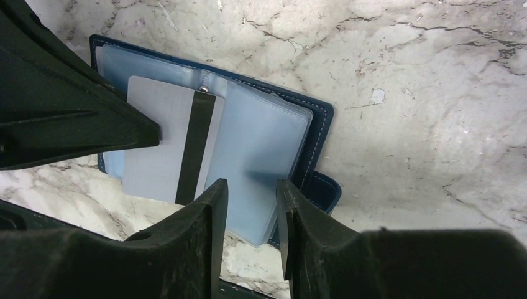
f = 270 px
the grey credit card at (165, 167) L-R distance from jaws: left 5.8 cm
sensor-to-grey credit card at (165, 167) distance: 17.5 cm
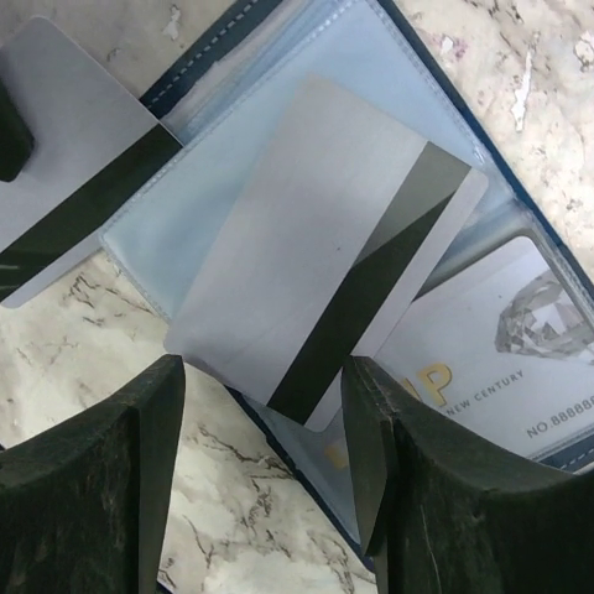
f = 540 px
the pale grey VIP card at (1, 234) L-R distance from jaws: left 7.4 cm
sensor-to-pale grey VIP card at (1, 234) distance: 15.1 cm
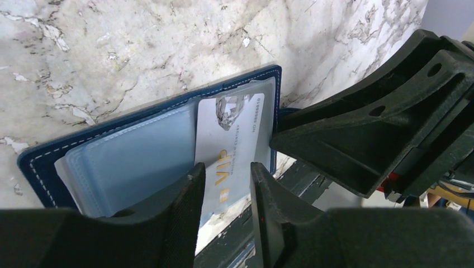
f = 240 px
the card holder at (37, 160) L-R distance from jaws: left 7.1 cm
sensor-to-card holder at (37, 160) distance: 9.2 cm
